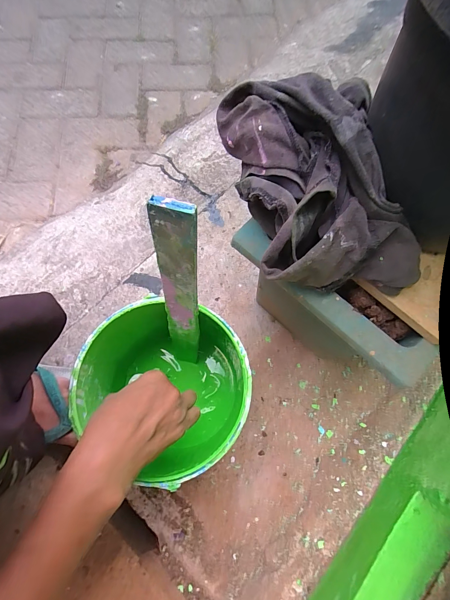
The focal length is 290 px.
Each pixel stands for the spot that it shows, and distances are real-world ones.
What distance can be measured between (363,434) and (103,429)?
41.2cm

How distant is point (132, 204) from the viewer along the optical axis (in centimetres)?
64.0

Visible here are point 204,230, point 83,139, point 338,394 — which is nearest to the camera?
point 338,394

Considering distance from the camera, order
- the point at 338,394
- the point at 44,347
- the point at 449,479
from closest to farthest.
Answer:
the point at 44,347
the point at 449,479
the point at 338,394

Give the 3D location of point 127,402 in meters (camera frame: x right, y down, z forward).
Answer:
(-0.083, 0.088, 0.250)

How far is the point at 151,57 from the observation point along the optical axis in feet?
2.890

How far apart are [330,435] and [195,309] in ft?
1.078

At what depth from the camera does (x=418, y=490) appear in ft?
1.224

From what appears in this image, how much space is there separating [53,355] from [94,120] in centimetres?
67.1

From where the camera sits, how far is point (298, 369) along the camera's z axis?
0.494 meters

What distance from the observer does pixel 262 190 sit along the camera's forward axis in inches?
10.14

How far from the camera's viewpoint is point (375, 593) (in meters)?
0.338

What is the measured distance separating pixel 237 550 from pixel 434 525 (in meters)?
0.263

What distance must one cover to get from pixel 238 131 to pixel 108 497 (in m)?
0.315

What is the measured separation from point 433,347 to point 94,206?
2.232ft

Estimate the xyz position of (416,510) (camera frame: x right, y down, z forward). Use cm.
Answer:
(24.1, 26.5, 36.6)

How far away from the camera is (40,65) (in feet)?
2.825

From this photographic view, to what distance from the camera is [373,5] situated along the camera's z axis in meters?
0.944

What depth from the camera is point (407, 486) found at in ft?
1.291

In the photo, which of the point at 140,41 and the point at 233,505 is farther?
the point at 140,41

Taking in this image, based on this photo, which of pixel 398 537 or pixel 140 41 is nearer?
pixel 398 537

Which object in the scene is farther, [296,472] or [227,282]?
[227,282]

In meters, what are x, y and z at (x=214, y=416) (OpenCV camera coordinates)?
(-0.017, 0.178, 0.444)
